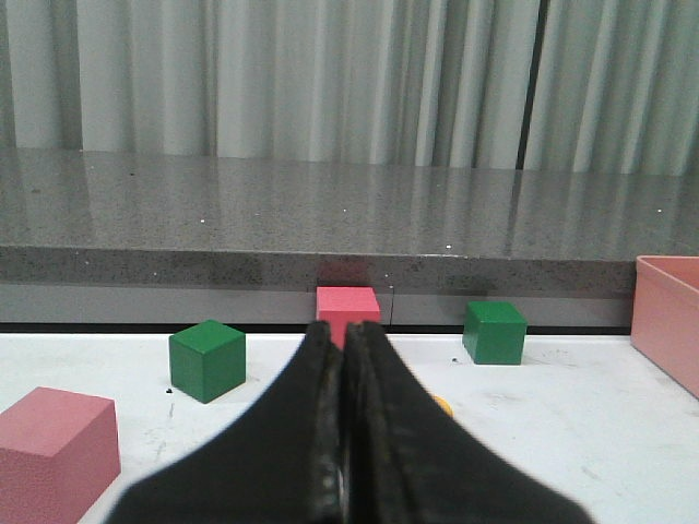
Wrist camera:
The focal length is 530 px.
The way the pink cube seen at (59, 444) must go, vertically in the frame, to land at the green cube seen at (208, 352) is up.
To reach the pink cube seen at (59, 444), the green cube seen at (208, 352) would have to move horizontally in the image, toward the left.
